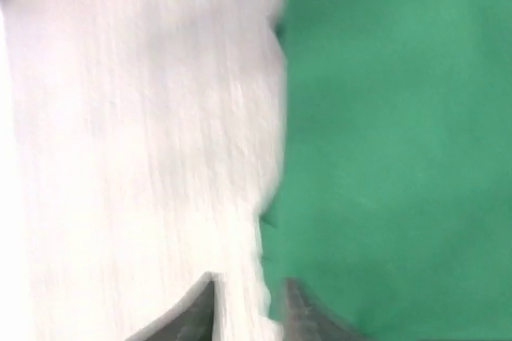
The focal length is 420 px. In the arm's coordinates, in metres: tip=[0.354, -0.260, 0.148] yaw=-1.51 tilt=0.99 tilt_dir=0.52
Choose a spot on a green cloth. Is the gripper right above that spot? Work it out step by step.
Green cloth: at (436, 212)
Spot straight below the gripper: (361, 259)
Error right in the image ≈ 0.040 m
Error up in the image ≈ 0.027 m
Image right, in the arm's axes = (cos(yaw), sin(yaw)) = (cos(-1.51), sin(-1.51)) = (0.061, -0.998)
Image up, in the arm's axes = (-sin(yaw), cos(yaw)) = (0.998, 0.061)
Move = error right × image right + error up × image up = 0.040 × (0.061, -0.998) + 0.027 × (0.998, 0.061) = (0.029, -0.038) m
Goal = tip + move = (0.354, -0.260) + (0.029, -0.038) = (0.383, -0.298) m
Length of the move = √(0.029² + (-0.038)²) = 0.048 m
Lined up (within 0.02 m)? 0.048 ≥ 0.02, so no
